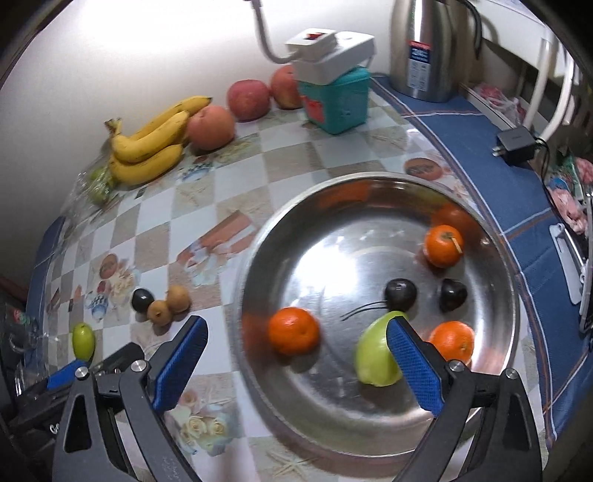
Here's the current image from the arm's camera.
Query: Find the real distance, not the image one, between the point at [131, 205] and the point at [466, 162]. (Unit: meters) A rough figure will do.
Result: 0.50 m
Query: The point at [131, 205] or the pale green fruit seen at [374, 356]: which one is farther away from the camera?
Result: the point at [131, 205]
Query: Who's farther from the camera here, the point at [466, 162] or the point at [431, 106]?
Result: the point at [431, 106]
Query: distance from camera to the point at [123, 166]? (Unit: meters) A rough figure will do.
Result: 0.29 m
